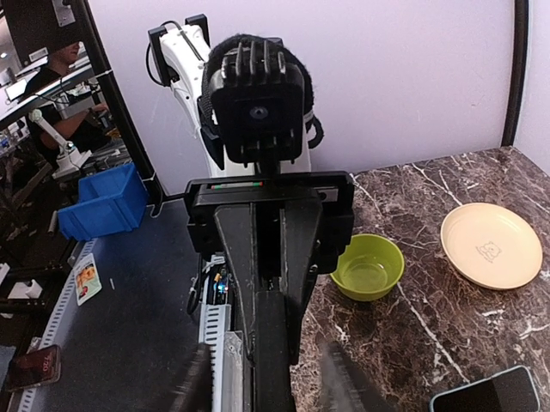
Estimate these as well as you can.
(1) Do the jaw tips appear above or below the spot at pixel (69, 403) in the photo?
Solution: above
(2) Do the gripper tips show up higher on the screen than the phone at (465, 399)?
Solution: yes
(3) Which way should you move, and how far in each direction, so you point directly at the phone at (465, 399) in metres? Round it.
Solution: 0.24 to the right; 0.23 down
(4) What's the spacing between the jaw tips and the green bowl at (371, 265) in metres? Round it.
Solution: 0.39
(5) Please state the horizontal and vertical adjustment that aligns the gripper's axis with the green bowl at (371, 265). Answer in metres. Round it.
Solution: 0.16 to the right; 0.19 down
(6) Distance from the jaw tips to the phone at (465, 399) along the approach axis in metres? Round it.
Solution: 0.06
